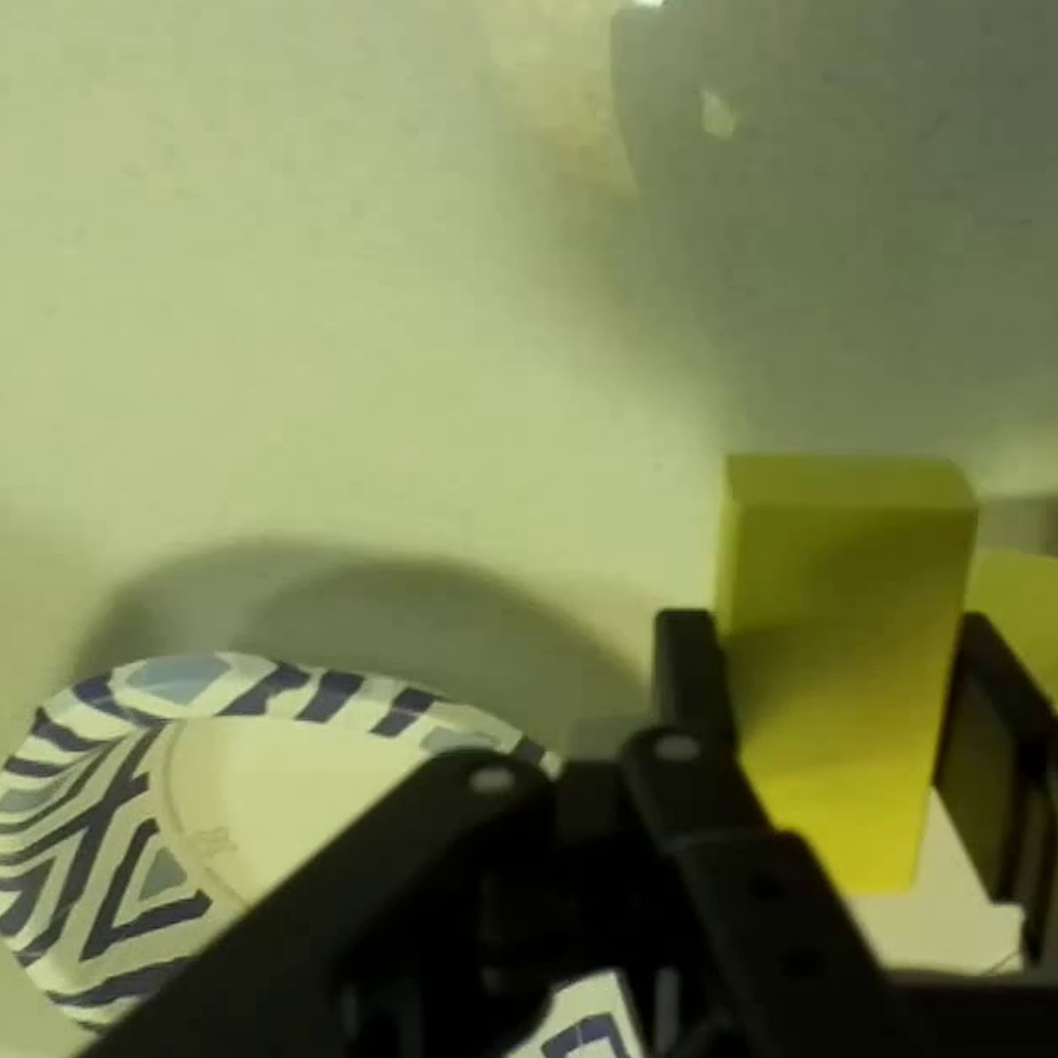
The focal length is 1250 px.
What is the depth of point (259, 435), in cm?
22.9
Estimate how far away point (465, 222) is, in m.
0.199
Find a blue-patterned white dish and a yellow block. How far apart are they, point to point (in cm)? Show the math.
Blue-patterned white dish: pixel (116, 871), depth ≈ 28.1 cm
Yellow block: pixel (844, 527), depth ≈ 15.0 cm
Gap in the image plane ≈ 15.5 cm
Depth gap = 28.1 − 15.0 = 13.1 cm
Total distance = √(gap in the image plane² + depth gap²) = √(15.5² + 13.1²) = 20.3 cm
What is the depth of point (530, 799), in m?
0.118
